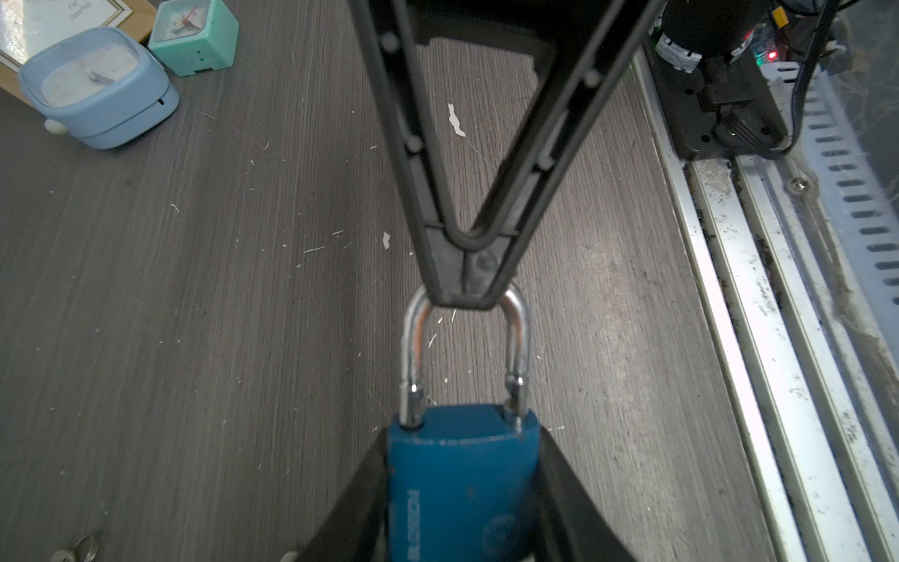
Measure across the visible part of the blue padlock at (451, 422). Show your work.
Real size ~ 3.6 cm
Opposite edges: (393, 422), (538, 422)
Apparent size = 538 - 393 = 145 px
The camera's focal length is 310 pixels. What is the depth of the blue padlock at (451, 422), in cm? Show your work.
Distance from the camera = focal length * real size / apparent size = 310 * 3.6 / 145 = 7.7 cm
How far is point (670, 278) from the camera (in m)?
0.210
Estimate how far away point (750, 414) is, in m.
0.182
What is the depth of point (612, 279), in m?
0.213
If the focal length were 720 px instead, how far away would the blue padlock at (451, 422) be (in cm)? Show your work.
Distance from the camera = focal length * real size / apparent size = 720 * 3.6 / 145 = 17.9 cm
